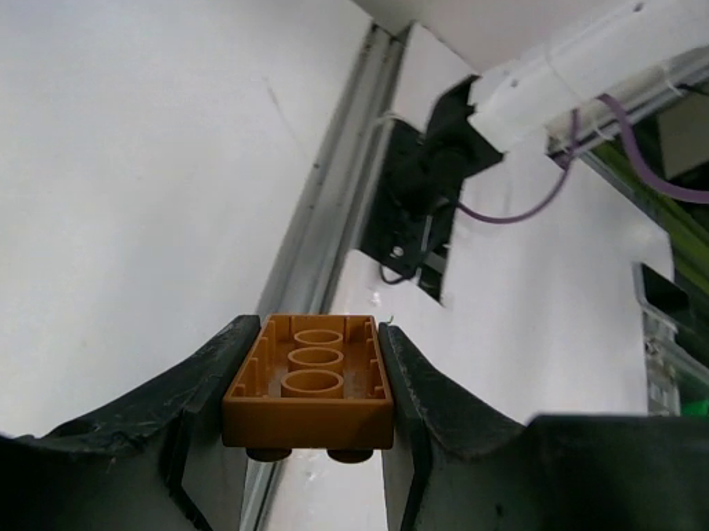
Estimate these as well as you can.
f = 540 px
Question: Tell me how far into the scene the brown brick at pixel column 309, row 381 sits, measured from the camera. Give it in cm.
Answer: 11.5

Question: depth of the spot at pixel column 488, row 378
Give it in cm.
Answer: 59.5

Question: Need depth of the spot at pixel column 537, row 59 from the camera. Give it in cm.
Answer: 42.7

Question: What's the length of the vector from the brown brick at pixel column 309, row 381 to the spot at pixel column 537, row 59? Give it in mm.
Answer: 394

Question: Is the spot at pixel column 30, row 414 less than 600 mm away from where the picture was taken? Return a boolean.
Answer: True

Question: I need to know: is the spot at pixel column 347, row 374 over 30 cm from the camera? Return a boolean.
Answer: False

